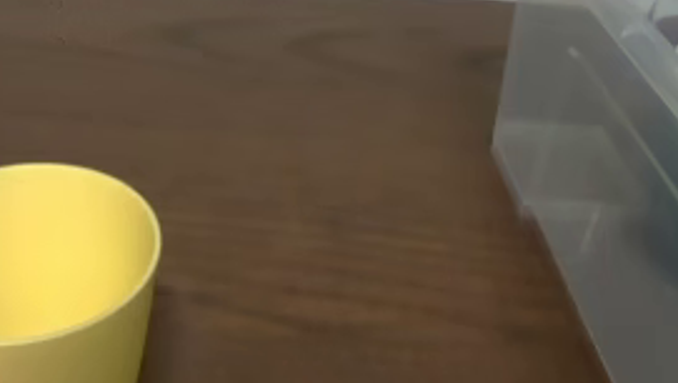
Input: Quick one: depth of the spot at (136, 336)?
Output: 24.1 cm
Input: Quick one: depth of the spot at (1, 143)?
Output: 40.2 cm
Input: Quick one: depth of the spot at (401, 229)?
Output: 39.4 cm
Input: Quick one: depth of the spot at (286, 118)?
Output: 45.8 cm
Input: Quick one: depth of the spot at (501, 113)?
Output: 44.2 cm
